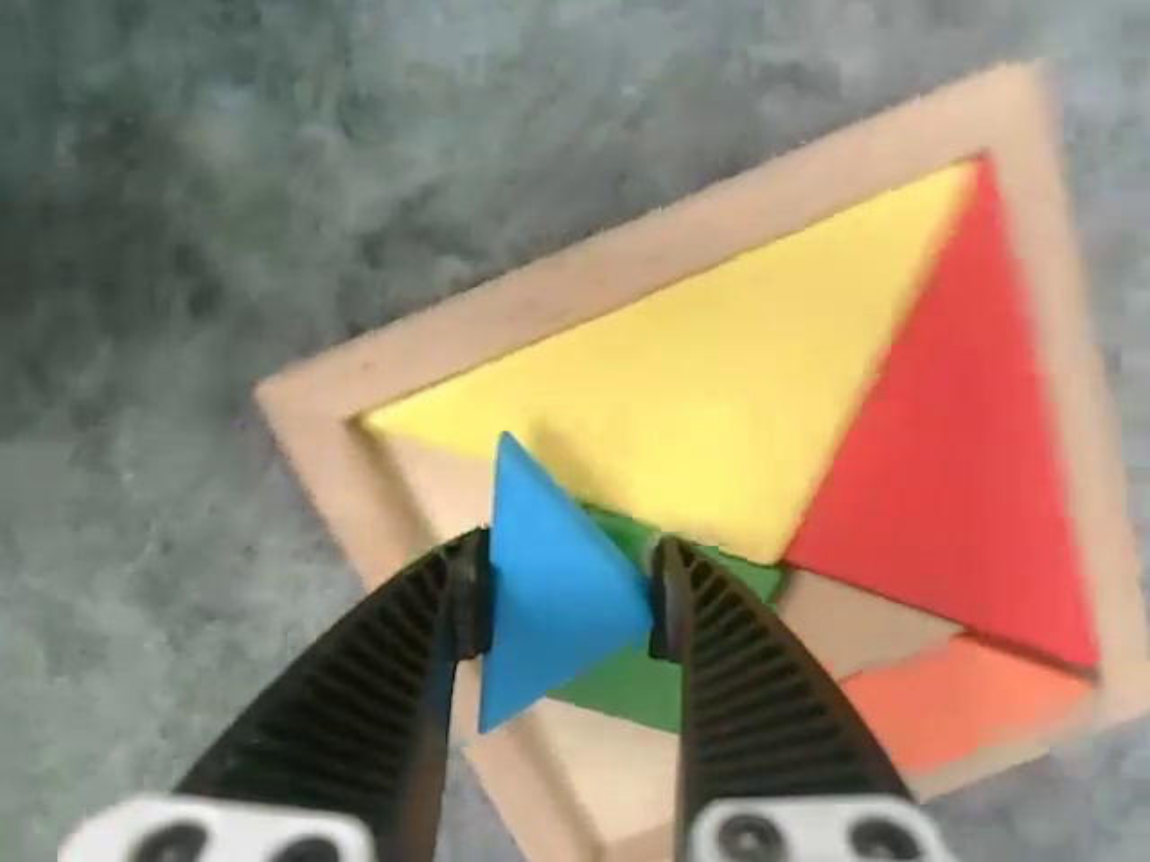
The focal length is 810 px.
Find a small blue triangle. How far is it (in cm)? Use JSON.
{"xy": [572, 602], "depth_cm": 11.4}
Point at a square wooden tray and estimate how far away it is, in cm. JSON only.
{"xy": [381, 519], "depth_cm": 13.0}
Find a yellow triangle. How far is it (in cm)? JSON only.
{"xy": [692, 412], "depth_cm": 12.8}
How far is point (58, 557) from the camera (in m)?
0.128
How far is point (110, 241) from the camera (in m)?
0.115
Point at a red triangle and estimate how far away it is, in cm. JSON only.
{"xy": [937, 512], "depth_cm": 13.8}
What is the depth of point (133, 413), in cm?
12.3
